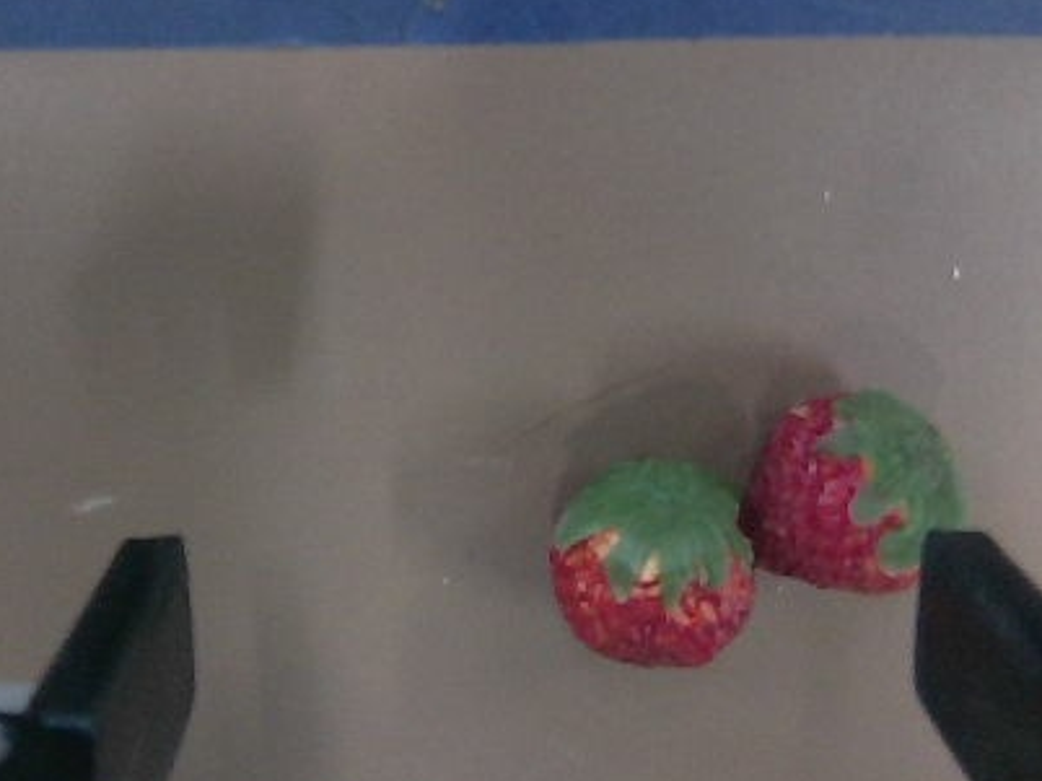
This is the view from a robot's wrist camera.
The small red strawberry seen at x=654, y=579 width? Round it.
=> About 3cm, judging by the image.
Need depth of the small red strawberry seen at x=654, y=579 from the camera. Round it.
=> 18cm or so.
